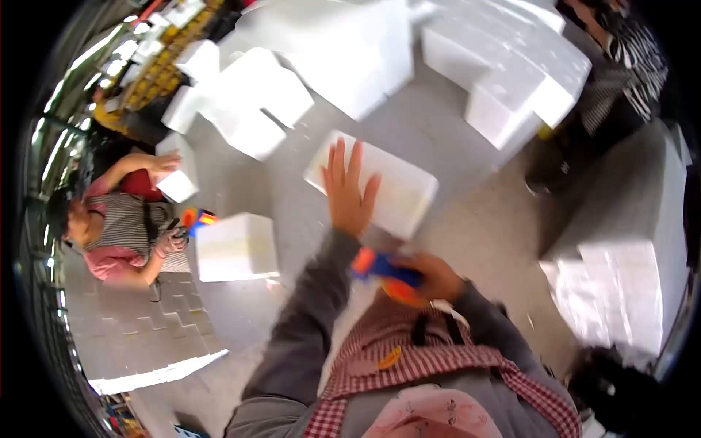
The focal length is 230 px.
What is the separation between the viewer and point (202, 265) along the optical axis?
1.615 feet

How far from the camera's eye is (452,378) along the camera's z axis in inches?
7.26

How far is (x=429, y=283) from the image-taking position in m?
0.367

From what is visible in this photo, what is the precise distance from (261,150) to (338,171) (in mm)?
379

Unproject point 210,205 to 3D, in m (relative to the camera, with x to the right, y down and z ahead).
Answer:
(-0.549, -0.040, 0.688)

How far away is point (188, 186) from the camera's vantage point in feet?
2.156

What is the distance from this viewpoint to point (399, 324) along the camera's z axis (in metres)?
0.527

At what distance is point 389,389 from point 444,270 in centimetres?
23.2

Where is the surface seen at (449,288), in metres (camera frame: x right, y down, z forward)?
(0.152, 0.122, 0.344)

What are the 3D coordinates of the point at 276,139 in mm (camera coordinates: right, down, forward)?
(-252, -232, 615)

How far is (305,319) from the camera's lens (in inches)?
11.45

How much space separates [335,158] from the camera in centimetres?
34.9

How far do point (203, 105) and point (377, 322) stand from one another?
94.0 centimetres

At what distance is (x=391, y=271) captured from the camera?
0.411 meters

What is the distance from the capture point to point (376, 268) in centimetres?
43.3
